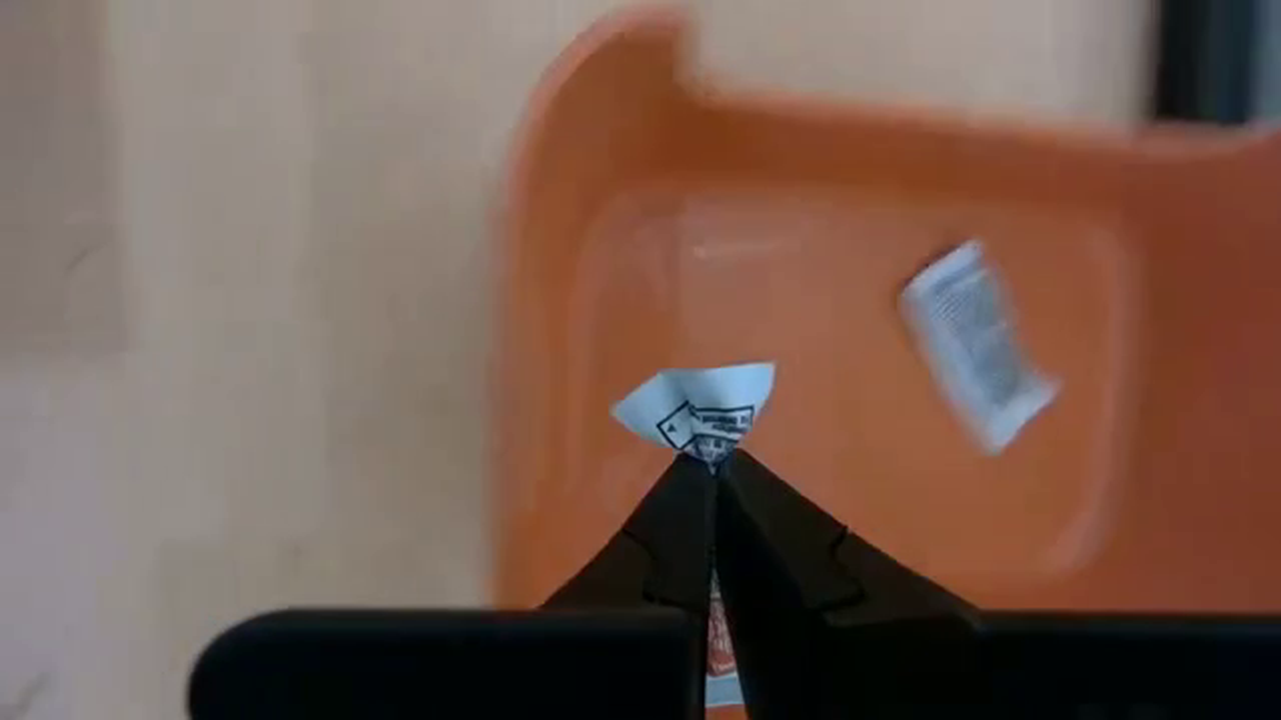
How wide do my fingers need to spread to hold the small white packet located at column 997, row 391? Around 1.1 inches.
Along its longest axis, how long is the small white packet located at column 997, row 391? Around 2.3 inches.
